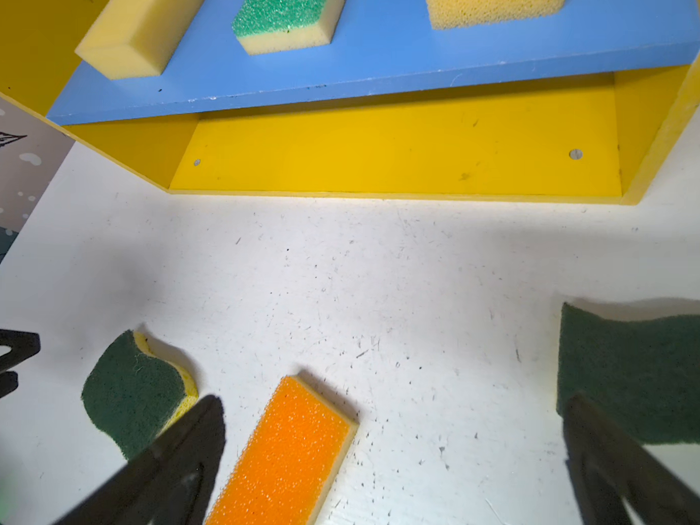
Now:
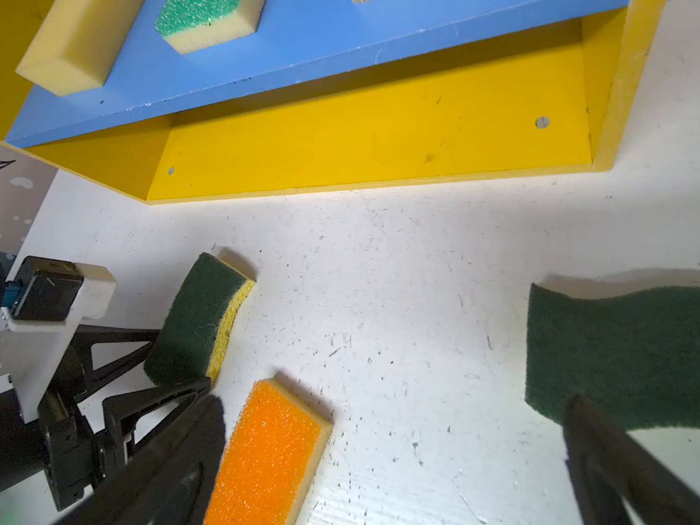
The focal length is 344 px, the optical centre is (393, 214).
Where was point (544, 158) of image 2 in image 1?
[576, 187]
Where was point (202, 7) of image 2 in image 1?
[284, 15]
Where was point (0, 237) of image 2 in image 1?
[1, 211]
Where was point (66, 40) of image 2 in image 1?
[133, 28]
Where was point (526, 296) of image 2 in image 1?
[557, 314]
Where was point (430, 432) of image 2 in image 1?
[457, 437]
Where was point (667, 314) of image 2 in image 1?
[692, 340]
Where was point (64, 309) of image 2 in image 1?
moved
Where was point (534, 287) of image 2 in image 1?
[567, 305]
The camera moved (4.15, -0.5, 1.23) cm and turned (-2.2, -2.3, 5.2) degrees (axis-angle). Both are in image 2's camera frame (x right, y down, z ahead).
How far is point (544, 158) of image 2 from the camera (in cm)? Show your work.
In image 1: (576, 187)
Lens distortion: small
With the camera's turn undone = (576, 187) rotated by (2.2, 2.3, -5.2) degrees = (591, 155)
Parallax in x = 591 - 544 = 47 px
Pixels from centre = 591 - 393 = 198 px
Depth = (focal length * move right - pixels from centre * move ahead) / parallax = (344 * 4.15 - 198 * 1.23) / 47 = (1427.6 - 243.54) / 47 = 1184.06 / 47 = 25.2 cm
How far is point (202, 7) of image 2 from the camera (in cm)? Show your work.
In image 1: (284, 15)
Lens distortion: small, but non-square pixels can throw off triangulation
Depth: about 20.0 cm
